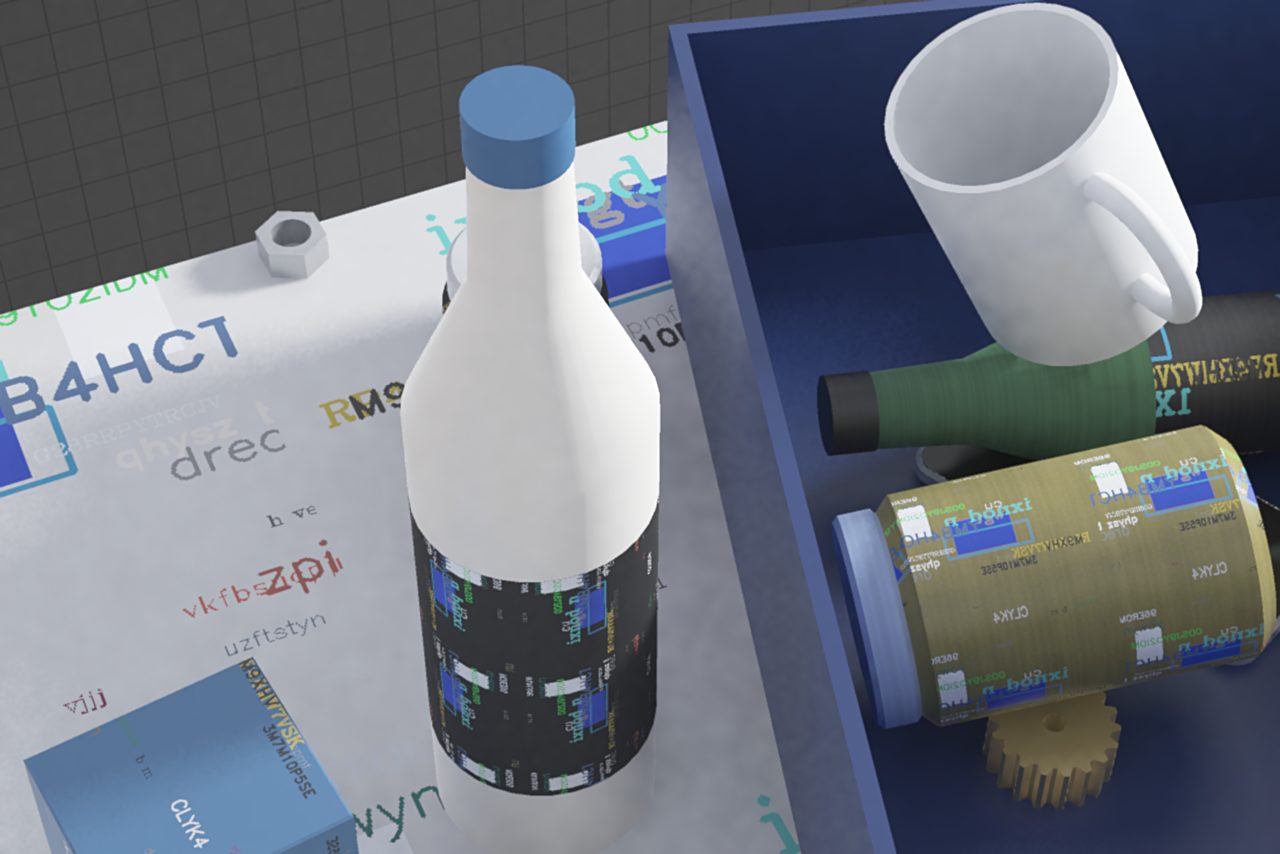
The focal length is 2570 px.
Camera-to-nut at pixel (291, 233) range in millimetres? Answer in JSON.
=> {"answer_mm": 1065}
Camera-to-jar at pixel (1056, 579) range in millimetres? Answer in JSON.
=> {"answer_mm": 825}
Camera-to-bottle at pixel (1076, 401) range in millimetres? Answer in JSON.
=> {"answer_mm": 927}
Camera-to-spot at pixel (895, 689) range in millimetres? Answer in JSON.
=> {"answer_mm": 836}
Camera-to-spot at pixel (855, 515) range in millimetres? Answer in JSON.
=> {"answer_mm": 859}
